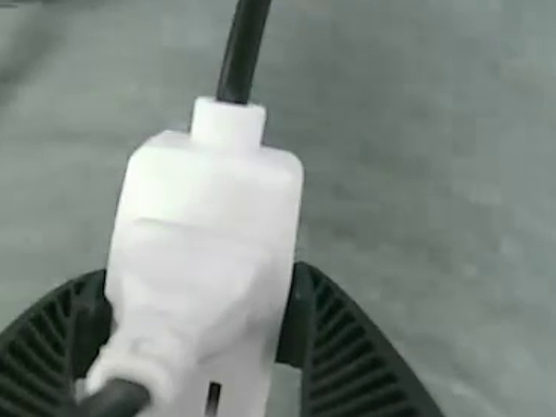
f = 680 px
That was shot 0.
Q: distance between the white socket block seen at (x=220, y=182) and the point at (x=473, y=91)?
16.5 centimetres
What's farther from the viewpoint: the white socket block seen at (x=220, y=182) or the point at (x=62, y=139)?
the point at (x=62, y=139)
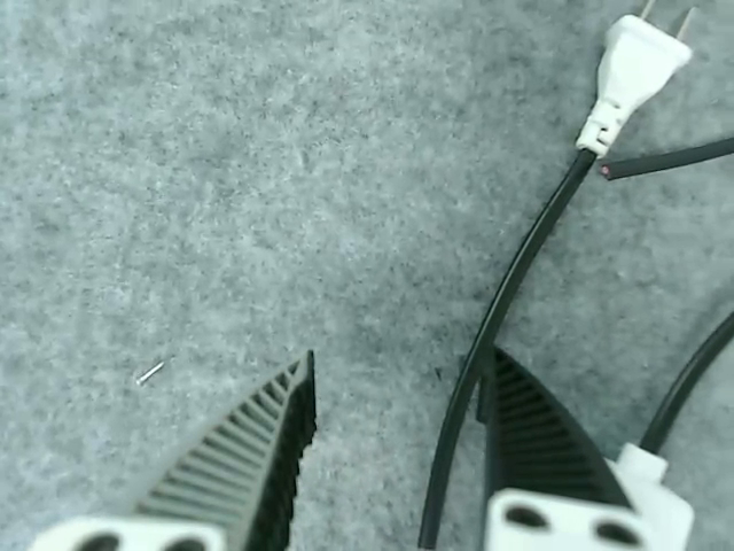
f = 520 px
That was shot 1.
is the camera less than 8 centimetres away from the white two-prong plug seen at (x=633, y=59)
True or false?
false
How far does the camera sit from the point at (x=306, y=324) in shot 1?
15.9 centimetres
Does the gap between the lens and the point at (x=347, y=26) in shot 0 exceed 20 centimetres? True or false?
true
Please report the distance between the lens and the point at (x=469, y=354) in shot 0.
24.7 centimetres
